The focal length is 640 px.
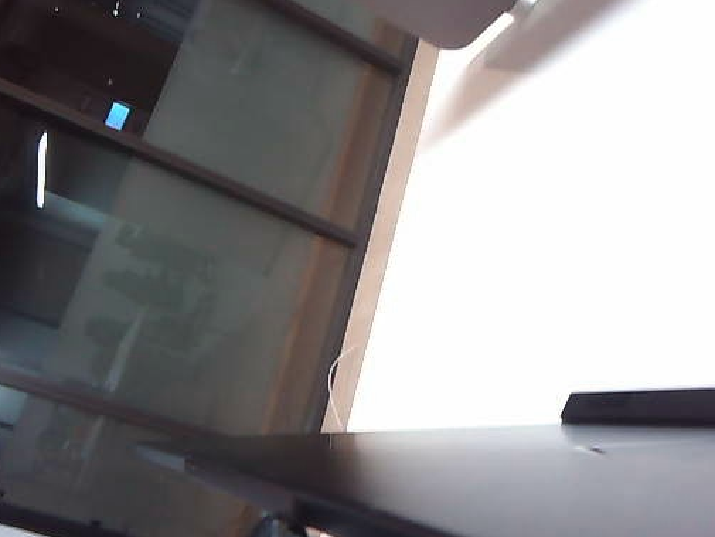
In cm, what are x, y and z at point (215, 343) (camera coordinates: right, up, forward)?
(-50.3, -26.7, 227.4)

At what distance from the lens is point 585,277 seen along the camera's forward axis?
0.44 meters

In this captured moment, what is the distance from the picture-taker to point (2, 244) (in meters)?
2.10

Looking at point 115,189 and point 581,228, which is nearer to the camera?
point 581,228

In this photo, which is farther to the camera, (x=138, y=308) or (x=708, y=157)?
(x=138, y=308)

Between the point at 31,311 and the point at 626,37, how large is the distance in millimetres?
2071

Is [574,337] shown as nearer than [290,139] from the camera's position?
Yes

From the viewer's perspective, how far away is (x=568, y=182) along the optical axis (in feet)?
1.63

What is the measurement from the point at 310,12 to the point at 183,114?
727mm

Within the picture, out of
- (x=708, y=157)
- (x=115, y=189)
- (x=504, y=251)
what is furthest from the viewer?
(x=115, y=189)

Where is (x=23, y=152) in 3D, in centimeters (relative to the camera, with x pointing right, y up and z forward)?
(-113.9, 39.6, 217.1)

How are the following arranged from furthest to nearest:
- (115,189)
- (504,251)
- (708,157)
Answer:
(115,189) → (504,251) → (708,157)

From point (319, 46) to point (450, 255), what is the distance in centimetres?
232.1

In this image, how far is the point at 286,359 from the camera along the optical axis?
2366mm

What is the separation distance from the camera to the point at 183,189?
7.691 ft

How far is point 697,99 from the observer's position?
41.0 cm

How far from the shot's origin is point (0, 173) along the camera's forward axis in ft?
6.99

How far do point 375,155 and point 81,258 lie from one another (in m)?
1.23

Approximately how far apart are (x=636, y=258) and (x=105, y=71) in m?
2.38

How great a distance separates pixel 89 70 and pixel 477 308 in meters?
2.25

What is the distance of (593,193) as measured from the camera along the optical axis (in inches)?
18.33

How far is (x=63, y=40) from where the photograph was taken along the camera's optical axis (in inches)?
92.34

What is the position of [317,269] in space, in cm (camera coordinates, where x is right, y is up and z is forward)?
(-15.4, -0.5, 248.7)
